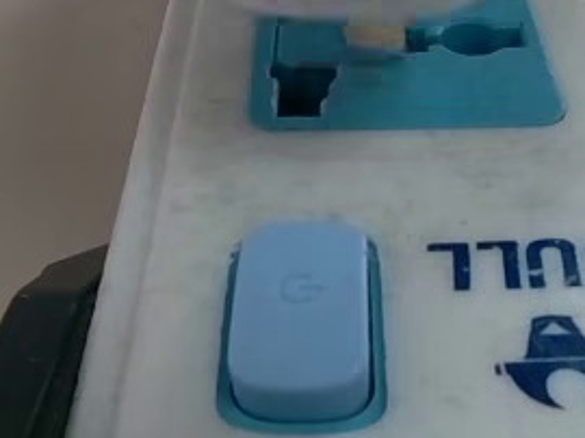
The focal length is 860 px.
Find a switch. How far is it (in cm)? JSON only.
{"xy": [300, 352], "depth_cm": 6.5}
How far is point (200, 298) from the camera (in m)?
0.073
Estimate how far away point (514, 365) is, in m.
0.067
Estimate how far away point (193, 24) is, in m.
0.107
